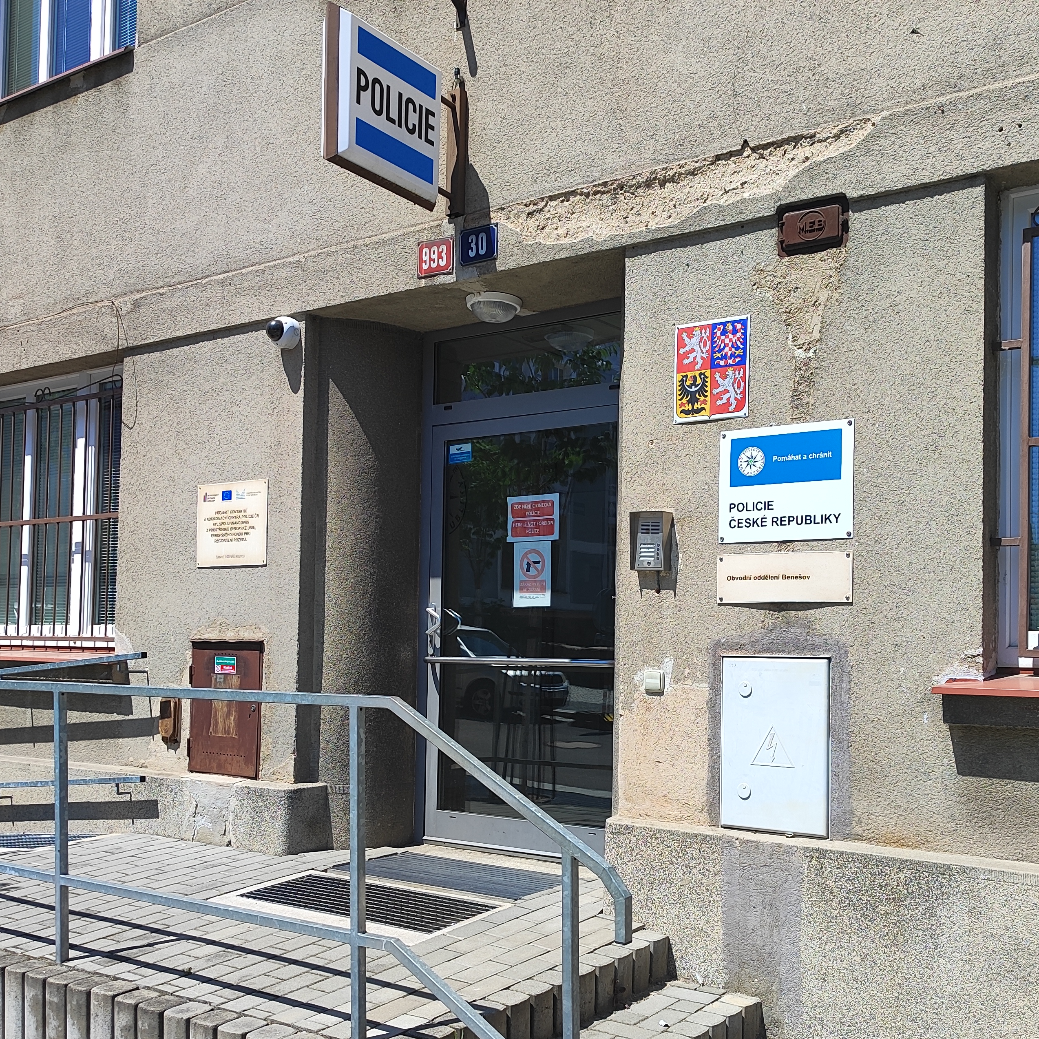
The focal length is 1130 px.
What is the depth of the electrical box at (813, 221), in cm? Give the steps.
Edge pixels: (777, 224), (849, 224)
Real size ≈ 25.0 cm
Size in the image = 849 - 777 = 72 px
Depth = focal length × real size / size in the image = 1130 × 25.0 / 72 = 392.4 cm
